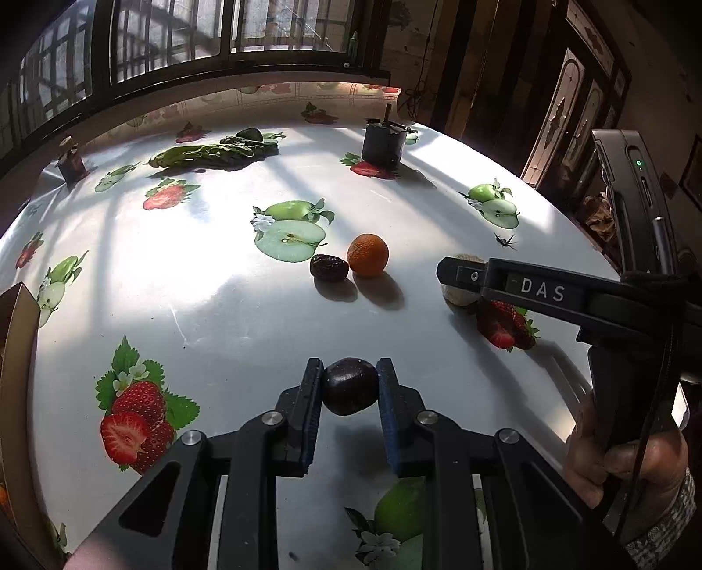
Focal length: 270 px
(1) I need to know which is nearer the camera, the surface at (x=140, y=261) or the surface at (x=206, y=353).
Solution: the surface at (x=206, y=353)
(2) At which pixel can you see an orange, and how far away, in m?
Solution: (x=367, y=255), 0.183 m
